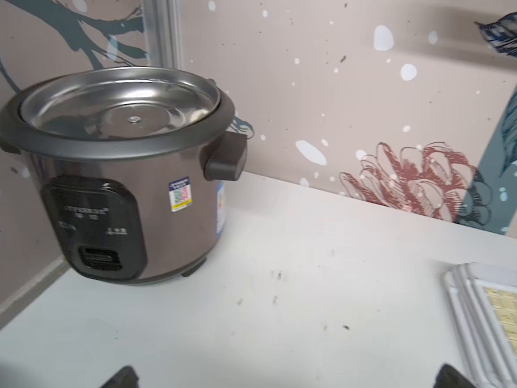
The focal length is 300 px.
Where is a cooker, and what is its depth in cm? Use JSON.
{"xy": [122, 173], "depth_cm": 22.6}
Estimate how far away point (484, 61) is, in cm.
41.8
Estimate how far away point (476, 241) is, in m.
0.467
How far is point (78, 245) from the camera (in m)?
0.254
